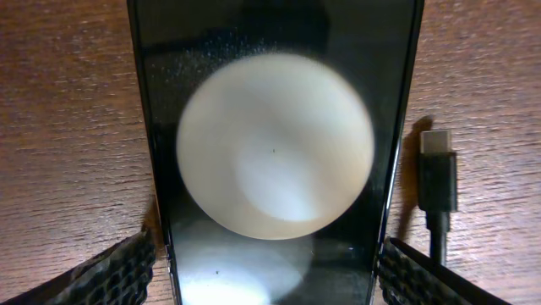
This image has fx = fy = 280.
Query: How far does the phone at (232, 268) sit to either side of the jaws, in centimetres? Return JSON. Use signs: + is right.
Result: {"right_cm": -1.2}
